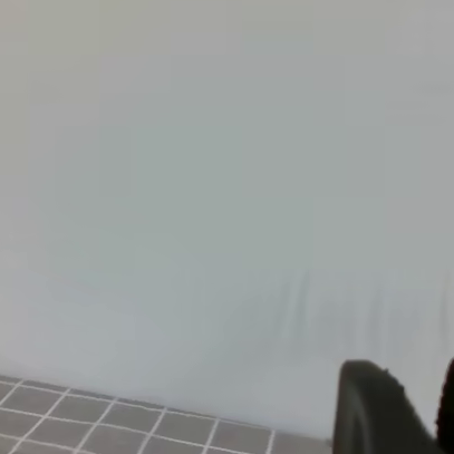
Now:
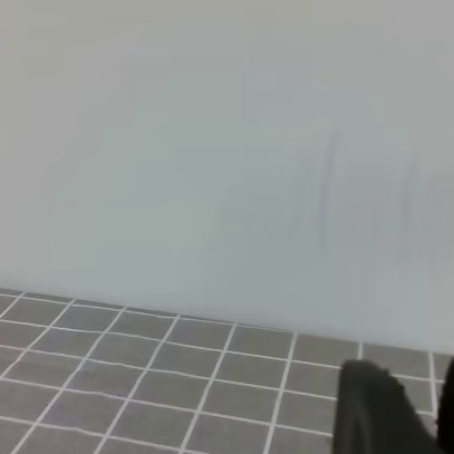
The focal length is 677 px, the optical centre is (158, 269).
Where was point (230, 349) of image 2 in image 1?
[212, 445]
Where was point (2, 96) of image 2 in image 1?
[13, 204]
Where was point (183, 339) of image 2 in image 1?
[169, 433]
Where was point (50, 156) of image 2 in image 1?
[53, 258]
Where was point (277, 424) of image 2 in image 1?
out of view
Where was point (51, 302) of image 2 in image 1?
[48, 391]
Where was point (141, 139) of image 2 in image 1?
[136, 248]
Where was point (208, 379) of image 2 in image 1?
out of view
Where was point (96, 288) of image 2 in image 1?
[90, 379]
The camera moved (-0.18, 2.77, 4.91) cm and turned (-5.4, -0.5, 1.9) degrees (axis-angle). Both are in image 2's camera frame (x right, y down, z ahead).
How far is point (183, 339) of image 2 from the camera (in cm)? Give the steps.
Match in image 1: (169, 433)
Lens distortion: small
Corrected for the turn = (169, 433) rotated by (5.4, 0.5, -1.9) degrees = (179, 366)
Shift in y = 366 − 339 = 27 px
Pixels from centre = 366 − 269 = 97 px
Depth = (focal length × move down − pixels from centre × move ahead) ÷ shift = (677 × 2.77 − 97 × 4.91) ÷ 27 = (1875.29 − 476.27) ÷ 27 = 1399.02 ÷ 27 = 51.8 cm
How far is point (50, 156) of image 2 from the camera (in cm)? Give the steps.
Match in image 1: (53, 258)
Lens distortion: small
Corrected for the turn = (53, 258) rotated by (5.4, 0.5, -1.9) degrees = (57, 197)
Shift in y = 197 − 156 = 41 px
Pixels from centre = 197 − 269 = -72 px
Depth = (focal length × move down − pixels from centre × move ahead) ÷ shift = (677 × 2.77 − (-72) × 4.91) ÷ 41 = (1875.29 − (-353.52)) ÷ 41 = 2228.81 ÷ 41 = 54.4 cm
